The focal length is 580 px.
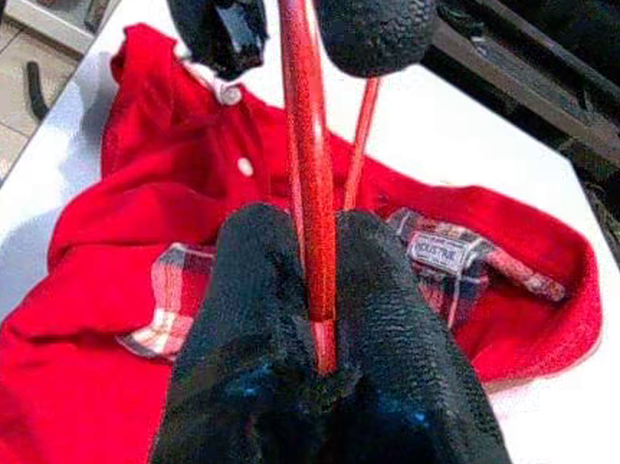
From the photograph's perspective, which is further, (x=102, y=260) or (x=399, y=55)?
(x=102, y=260)

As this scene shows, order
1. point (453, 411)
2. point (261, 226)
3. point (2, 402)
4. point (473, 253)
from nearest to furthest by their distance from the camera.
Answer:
point (453, 411) < point (261, 226) < point (2, 402) < point (473, 253)

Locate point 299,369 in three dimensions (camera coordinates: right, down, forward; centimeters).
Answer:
(-0.1, 1.4, 6.0)

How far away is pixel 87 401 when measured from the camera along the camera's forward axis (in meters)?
0.245

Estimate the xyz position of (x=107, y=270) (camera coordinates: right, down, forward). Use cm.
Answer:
(-9.3, 1.8, 26.2)

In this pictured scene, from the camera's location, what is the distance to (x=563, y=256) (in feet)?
1.068

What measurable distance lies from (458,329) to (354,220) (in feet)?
0.827

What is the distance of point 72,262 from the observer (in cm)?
25.7

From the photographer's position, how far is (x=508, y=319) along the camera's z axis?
320 millimetres

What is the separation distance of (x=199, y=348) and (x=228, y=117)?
285 millimetres

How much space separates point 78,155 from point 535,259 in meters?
0.277

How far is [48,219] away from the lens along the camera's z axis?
31.9cm

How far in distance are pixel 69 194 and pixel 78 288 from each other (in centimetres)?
10.6

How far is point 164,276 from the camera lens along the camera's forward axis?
0.275m

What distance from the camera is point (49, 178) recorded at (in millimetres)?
332

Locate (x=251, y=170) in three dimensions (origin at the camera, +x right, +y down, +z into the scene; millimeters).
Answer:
(-35, -36, 332)

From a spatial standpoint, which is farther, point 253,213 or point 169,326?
point 169,326

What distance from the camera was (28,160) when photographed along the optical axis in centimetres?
33.1

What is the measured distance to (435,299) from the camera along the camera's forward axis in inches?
13.20

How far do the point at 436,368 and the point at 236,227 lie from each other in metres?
0.035

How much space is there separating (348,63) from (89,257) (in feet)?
0.714

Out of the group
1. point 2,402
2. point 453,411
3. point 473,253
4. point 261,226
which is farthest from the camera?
point 473,253

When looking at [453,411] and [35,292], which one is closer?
[453,411]
